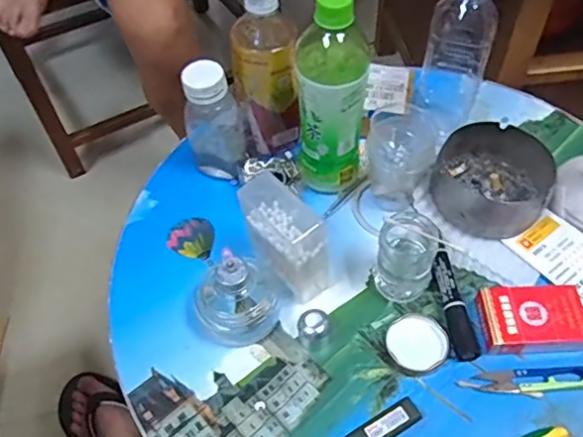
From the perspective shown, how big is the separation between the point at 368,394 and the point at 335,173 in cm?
22.8

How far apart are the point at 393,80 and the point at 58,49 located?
1289 mm

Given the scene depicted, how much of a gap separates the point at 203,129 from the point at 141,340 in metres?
0.230

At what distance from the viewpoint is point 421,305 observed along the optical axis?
0.517 meters

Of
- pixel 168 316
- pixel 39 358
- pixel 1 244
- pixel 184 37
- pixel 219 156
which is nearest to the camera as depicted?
pixel 168 316

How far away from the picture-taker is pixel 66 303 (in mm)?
1163

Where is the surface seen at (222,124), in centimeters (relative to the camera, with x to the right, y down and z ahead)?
(-7.3, -10.1, 60.2)

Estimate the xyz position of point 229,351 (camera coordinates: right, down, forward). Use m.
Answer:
(-0.055, 0.118, 0.494)

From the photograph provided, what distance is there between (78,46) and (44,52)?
0.099 meters

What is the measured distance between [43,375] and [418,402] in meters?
0.837

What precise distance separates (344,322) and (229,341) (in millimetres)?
105

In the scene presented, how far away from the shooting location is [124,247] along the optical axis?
567 mm

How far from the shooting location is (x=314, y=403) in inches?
18.23

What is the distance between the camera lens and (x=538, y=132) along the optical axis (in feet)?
2.142

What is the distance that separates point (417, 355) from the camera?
475mm

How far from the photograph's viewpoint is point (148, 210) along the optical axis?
59.6 cm

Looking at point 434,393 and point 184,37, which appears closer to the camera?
point 434,393

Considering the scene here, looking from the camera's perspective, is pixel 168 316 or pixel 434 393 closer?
pixel 434 393

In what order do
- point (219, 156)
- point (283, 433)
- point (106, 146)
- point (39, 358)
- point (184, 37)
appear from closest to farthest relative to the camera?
point (283, 433) → point (219, 156) → point (184, 37) → point (39, 358) → point (106, 146)

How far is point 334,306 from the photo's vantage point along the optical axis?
521 millimetres

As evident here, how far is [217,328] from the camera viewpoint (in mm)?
495

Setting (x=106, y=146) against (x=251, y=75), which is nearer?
(x=251, y=75)

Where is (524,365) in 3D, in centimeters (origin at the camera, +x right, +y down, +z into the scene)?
(20.3, 12.8, 46.9)
